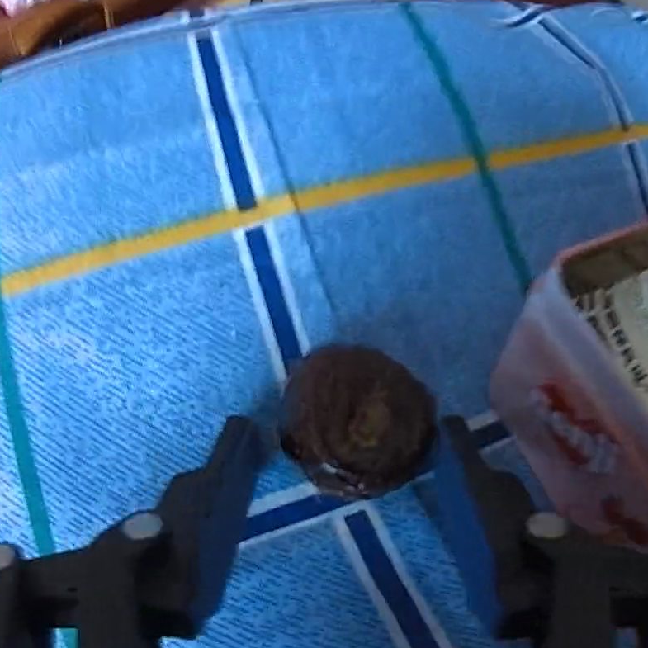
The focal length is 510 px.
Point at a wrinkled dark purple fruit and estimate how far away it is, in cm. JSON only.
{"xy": [356, 418], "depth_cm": 11.0}
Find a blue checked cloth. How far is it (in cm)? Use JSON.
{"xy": [16, 309], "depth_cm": 11.4}
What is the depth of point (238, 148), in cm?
14.1
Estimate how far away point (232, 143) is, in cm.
14.1
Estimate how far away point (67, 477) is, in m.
0.104
